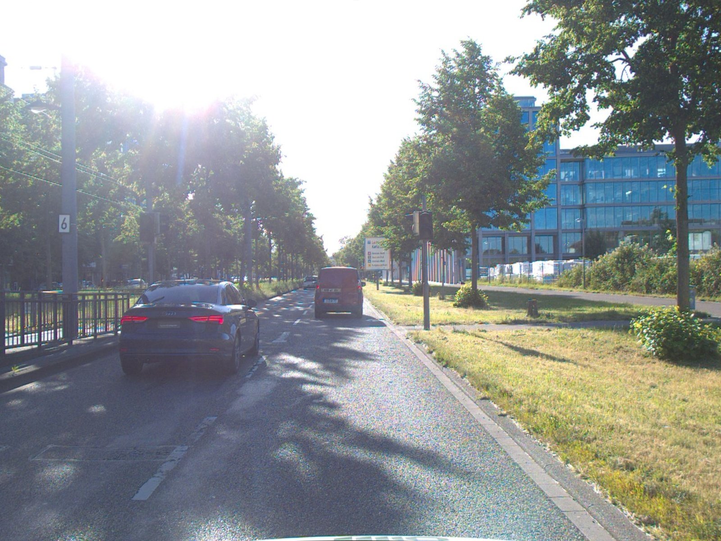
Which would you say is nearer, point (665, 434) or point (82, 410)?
point (665, 434)

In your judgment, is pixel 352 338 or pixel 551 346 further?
pixel 352 338

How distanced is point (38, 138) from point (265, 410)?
38417 millimetres

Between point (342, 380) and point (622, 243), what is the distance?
35.9 metres

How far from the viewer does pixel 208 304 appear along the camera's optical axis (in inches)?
402

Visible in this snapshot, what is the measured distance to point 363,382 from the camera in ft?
34.8

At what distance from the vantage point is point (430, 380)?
35.7 ft

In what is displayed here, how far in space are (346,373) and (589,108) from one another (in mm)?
8017

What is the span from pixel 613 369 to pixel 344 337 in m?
8.27

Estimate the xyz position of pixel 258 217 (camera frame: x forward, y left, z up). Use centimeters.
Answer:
(5171, 728, 362)

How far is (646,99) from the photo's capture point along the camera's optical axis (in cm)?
1311

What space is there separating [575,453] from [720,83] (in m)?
10.6

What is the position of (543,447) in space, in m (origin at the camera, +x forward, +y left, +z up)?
(6.46, -1.62, -1.49)

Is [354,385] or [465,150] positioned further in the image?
[465,150]

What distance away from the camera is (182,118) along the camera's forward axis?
813 inches

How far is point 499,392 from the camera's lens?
8860 mm

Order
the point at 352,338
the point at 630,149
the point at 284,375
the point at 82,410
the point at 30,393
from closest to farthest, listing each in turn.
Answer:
the point at 82,410 < the point at 30,393 < the point at 284,375 < the point at 630,149 < the point at 352,338

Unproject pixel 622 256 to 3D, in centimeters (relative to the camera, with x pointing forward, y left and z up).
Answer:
(4255, -1526, 78)

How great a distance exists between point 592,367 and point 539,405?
4353 mm

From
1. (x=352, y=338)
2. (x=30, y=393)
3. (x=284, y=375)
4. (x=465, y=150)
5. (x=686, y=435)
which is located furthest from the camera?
(x=465, y=150)

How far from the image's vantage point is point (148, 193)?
2438 centimetres

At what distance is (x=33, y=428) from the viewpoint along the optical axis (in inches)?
297

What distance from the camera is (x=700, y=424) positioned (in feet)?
24.2
